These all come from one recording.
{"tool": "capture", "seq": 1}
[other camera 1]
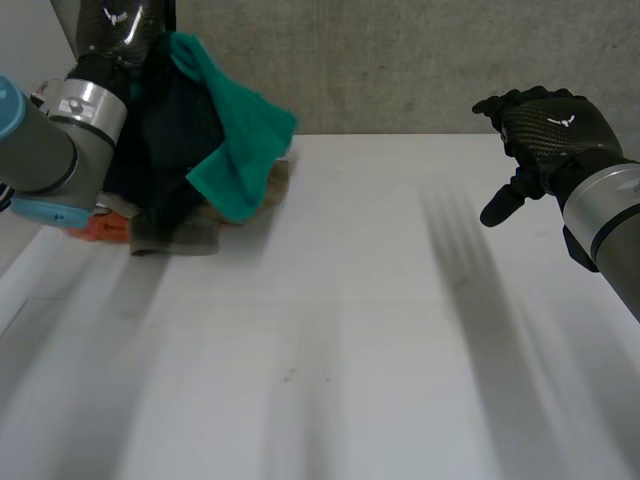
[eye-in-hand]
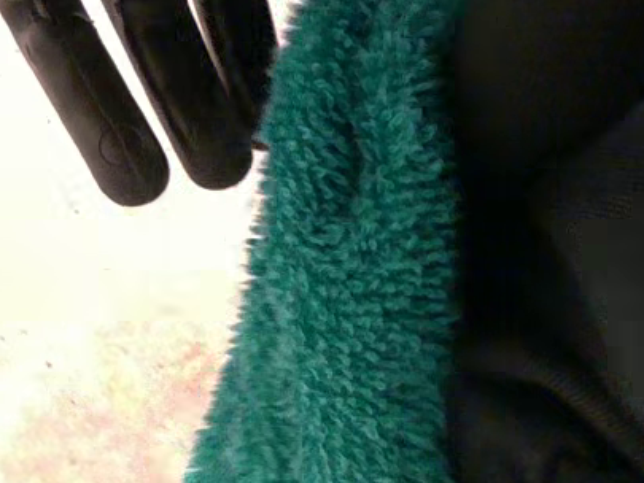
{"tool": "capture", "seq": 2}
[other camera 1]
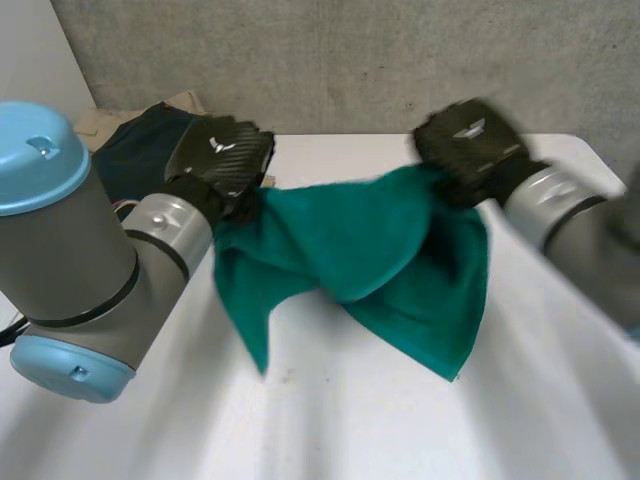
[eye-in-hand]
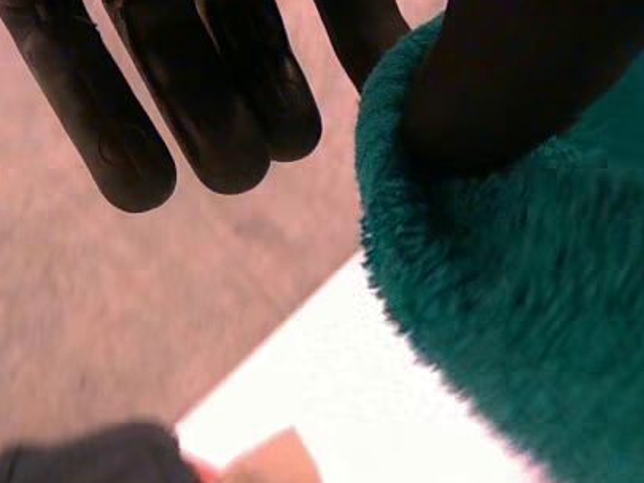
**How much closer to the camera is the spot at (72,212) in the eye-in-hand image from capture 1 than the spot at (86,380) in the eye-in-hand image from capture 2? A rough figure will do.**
119 mm

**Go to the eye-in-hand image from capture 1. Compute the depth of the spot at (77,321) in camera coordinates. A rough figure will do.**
~487 mm

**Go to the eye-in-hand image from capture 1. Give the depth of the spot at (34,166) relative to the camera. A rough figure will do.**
~523 mm

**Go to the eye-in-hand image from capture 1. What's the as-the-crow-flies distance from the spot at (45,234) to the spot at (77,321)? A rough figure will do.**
~80 mm

